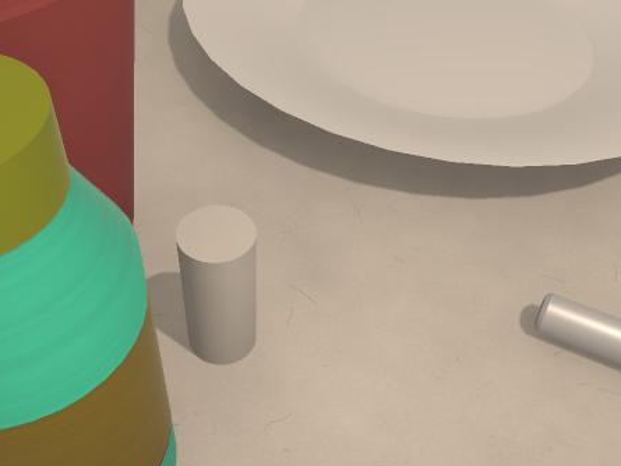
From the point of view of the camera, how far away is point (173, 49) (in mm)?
280

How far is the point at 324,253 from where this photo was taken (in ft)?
0.677

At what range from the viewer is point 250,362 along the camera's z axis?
7.00 inches

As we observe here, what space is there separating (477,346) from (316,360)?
0.146 ft

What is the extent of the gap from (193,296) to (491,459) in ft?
0.267

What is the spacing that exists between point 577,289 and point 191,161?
13.0 cm

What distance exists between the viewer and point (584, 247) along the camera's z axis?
214 millimetres

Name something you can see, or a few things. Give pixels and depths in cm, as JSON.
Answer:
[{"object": "cup", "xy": [45, 32], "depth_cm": 11.4}, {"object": "plate", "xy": [461, 32], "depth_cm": 29.4}, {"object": "cylinder", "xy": [219, 282], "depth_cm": 15.3}, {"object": "bottle", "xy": [4, 307], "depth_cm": 8.9}]

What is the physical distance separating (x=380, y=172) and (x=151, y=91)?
0.094 meters

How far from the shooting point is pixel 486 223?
8.63 inches

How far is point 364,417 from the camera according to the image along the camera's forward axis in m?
0.169

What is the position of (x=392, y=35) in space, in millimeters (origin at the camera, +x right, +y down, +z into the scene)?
(35, -83, 290)

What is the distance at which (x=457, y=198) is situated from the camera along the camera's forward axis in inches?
8.93

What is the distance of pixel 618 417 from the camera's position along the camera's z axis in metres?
0.173

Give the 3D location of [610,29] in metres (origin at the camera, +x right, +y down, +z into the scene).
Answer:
(0.129, -0.087, 0.296)
